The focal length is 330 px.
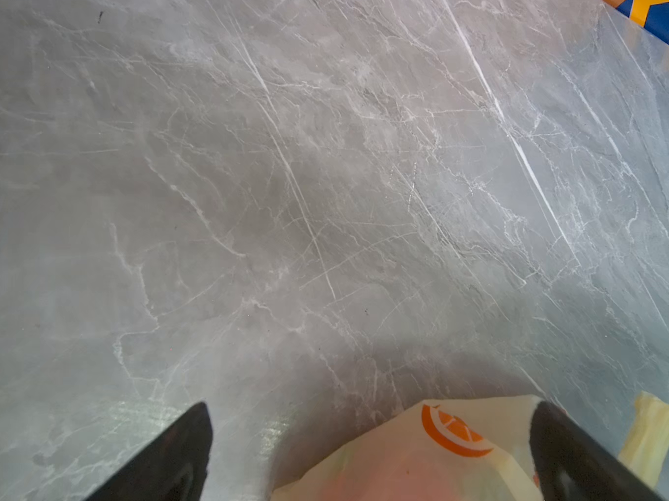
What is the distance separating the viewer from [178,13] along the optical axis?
241mm

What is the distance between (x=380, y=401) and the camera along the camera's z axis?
23.3 cm

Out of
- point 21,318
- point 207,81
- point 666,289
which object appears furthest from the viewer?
point 666,289

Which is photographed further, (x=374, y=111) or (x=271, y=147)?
(x=374, y=111)

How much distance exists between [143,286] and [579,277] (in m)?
0.350

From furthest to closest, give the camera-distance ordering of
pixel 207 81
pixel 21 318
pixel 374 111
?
pixel 374 111 > pixel 207 81 > pixel 21 318

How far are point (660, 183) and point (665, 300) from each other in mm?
126

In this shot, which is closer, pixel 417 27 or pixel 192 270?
pixel 192 270

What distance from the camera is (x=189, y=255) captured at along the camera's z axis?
0.221 meters

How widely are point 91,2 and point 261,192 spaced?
0.158 meters

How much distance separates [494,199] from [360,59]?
16.2 centimetres

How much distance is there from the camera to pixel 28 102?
215mm

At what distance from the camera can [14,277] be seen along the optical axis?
7.95 inches

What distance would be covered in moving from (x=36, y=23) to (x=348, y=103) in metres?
0.200

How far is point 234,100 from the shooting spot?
9.48 inches

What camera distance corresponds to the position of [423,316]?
0.813ft

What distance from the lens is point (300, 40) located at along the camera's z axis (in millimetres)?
258

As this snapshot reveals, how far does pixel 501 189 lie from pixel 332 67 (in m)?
0.176

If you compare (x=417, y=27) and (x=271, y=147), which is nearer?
(x=271, y=147)

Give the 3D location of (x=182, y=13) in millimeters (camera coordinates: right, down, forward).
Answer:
(-106, -158, 242)

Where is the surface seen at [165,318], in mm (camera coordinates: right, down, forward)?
(-99, 37, 214)

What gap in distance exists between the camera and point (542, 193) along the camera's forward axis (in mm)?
291

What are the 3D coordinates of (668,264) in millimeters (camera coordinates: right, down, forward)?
(361, 15, 316)
